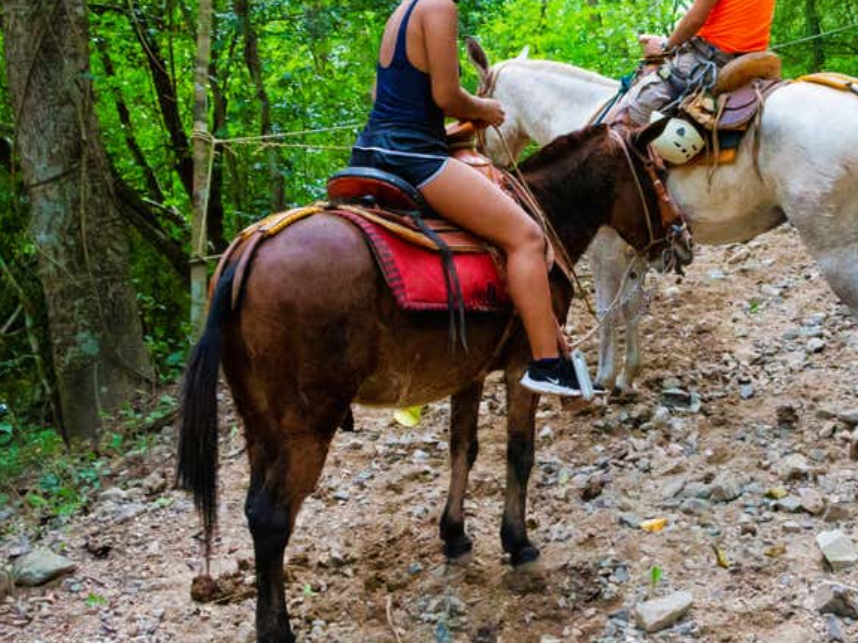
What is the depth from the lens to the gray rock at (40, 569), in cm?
469.5
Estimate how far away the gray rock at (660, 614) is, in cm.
392.6
